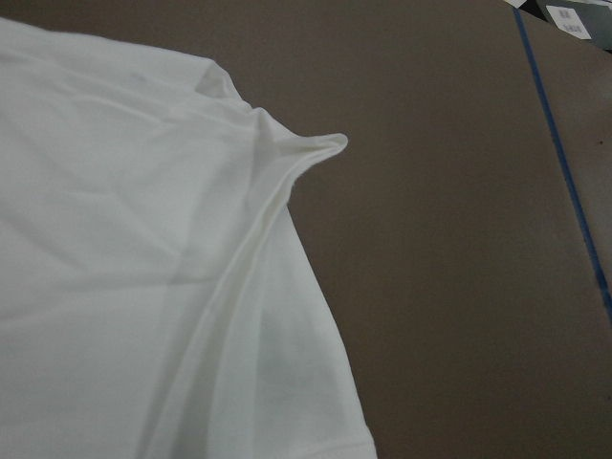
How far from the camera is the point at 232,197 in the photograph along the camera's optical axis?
206mm

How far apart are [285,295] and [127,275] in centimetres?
6.8

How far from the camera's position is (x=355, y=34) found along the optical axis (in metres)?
0.293

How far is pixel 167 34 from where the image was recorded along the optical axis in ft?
0.724

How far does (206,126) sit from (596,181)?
34.4cm

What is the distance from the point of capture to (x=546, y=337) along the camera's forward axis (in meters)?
0.279

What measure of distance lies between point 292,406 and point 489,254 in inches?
6.49

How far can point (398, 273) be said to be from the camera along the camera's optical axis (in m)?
0.238

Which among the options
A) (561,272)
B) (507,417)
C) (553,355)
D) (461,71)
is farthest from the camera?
(461,71)

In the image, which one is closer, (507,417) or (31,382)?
(31,382)

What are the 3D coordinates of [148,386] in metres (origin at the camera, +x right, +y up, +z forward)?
(-0.058, -0.058, 0.161)

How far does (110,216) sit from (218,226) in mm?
44

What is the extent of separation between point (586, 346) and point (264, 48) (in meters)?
0.282

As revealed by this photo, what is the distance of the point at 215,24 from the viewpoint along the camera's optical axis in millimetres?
238

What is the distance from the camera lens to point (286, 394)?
185mm

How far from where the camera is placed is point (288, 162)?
0.229 m

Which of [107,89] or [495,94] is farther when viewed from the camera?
[495,94]

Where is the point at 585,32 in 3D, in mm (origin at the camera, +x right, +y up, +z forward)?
(372, 262, 587)

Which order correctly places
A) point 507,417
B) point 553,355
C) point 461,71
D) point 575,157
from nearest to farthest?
point 507,417 < point 553,355 < point 461,71 < point 575,157

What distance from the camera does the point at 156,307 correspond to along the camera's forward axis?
173mm

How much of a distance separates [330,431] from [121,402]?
0.282ft

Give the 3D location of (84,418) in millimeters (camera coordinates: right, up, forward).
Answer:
(-75, -64, 149)

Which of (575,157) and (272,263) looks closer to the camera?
(272,263)
